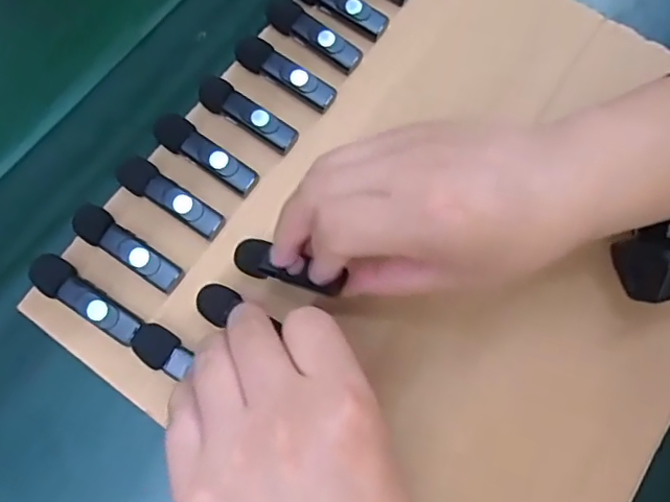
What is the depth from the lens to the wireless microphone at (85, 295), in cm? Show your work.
Edges: (31, 263), (138, 331)
Physical size across the view ~ 6.5 cm
Size in pixels = sqrt((138 - 31)**2 + (331 - 263)**2) = 127 px
Focal length ~ 600 px
Distance from the camera = focal length * physical size / size in pixels = 600 * 6.5 / 127 = 30.7 cm
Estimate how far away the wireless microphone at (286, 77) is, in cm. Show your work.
Edges: (239, 43), (330, 105)
Physical size across the view ~ 6.4 cm
Size in pixels = sqrt((330 - 239)**2 + (105 - 43)**2) = 110 px
Distance from the camera = focal length * physical size / size in pixels = 600 * 6.4 / 110 = 34.9 cm
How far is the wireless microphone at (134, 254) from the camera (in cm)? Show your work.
Edges: (76, 212), (174, 287)
Physical size across the view ~ 6.5 cm
Size in pixels = sqrt((174 - 76)**2 + (287 - 212)**2) = 123 px
Distance from the camera = focal length * physical size / size in pixels = 600 * 6.5 / 123 = 31.7 cm
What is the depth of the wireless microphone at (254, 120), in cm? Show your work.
Edges: (201, 83), (292, 146)
Physical size across the view ~ 6.3 cm
Size in pixels = sqrt((292 - 201)**2 + (146 - 83)**2) = 111 px
Distance from the camera = focal length * physical size / size in pixels = 600 * 6.3 / 111 = 34.1 cm
